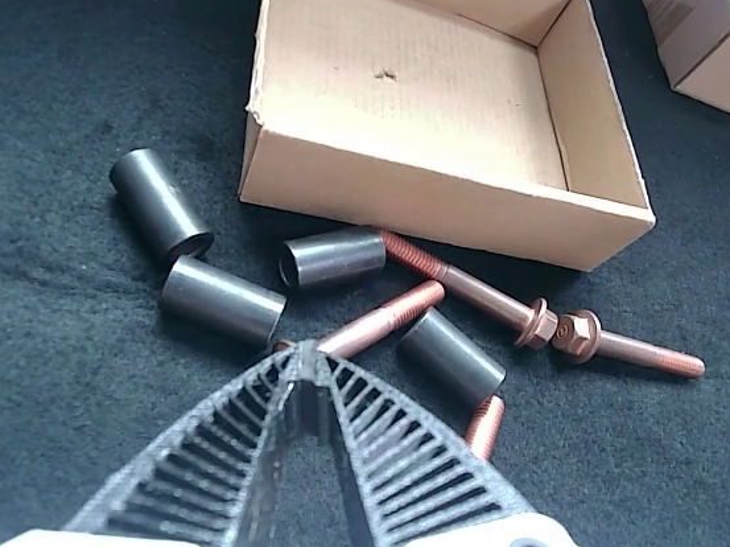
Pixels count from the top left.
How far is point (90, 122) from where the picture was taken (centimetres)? Approximately 19.5 centimetres.
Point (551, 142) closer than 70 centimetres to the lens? Yes
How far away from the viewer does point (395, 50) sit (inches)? Point (395, 50) sits about 10.7 inches away.
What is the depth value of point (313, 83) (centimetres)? I'd estimate 24.2 centimetres.
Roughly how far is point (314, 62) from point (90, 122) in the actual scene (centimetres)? Best guess: 9.4 centimetres.
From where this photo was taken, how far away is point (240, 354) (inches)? 6.9 inches, roughly.
